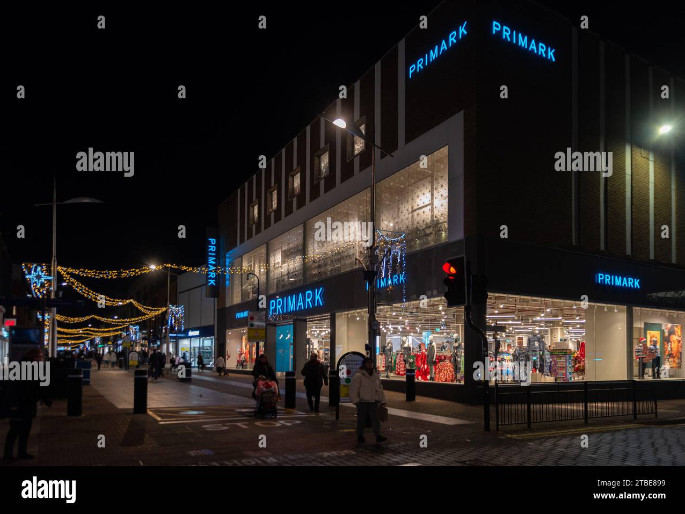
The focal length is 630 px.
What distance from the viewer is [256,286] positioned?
1693 inches

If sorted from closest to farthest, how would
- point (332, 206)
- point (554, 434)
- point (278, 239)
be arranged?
point (554, 434)
point (332, 206)
point (278, 239)

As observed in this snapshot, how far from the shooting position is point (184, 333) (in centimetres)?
6178

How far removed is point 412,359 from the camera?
25.5 m

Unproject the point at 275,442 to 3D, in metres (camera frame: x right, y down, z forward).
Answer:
(-1.29, 3.56, 12.12)

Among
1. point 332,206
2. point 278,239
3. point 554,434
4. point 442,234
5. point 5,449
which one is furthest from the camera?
point 278,239

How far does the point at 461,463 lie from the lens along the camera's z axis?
999cm

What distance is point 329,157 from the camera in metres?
32.7

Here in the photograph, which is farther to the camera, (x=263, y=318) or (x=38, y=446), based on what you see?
(x=263, y=318)

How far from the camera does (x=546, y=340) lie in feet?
76.8

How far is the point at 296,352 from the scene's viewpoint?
117 ft

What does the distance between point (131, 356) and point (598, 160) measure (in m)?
39.2

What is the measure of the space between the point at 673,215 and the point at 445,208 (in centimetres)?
1195

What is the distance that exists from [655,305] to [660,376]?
2.91 m

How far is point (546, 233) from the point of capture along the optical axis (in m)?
22.7

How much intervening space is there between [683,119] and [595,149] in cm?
698

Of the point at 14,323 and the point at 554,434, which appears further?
the point at 14,323

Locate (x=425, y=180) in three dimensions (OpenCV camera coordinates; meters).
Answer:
(3.21, -2.95, 24.42)

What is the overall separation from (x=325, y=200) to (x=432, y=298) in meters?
11.3

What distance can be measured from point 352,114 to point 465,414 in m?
17.2

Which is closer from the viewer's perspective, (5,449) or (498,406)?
(5,449)

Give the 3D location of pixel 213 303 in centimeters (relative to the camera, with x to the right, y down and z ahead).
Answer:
(-1084, 392, 5296)

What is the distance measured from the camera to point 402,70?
26.2 metres
